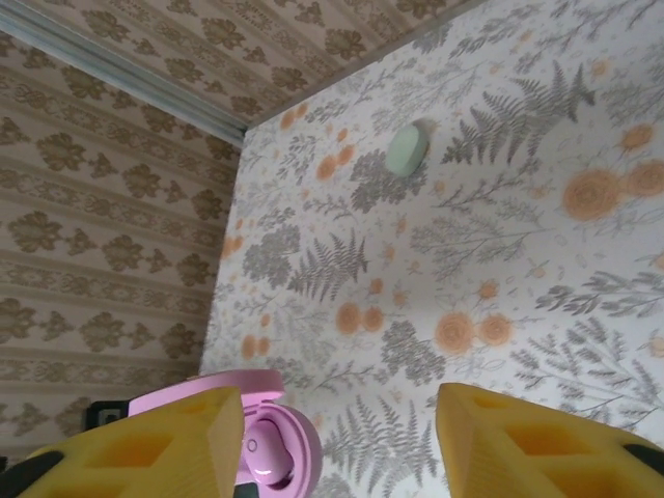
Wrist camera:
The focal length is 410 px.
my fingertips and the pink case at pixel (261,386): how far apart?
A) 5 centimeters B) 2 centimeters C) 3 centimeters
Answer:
A) 5 centimeters
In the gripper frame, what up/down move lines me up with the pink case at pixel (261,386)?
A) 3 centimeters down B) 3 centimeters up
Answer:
A) 3 centimeters down
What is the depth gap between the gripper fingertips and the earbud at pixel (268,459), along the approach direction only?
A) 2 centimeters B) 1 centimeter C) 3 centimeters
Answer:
C) 3 centimeters
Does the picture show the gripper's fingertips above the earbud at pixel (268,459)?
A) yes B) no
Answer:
A) yes
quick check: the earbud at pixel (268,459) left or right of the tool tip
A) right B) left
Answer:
B) left
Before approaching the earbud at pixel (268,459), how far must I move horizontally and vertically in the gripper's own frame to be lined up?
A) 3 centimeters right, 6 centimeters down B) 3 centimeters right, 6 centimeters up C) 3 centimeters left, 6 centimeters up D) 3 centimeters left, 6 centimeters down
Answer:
D) 3 centimeters left, 6 centimeters down
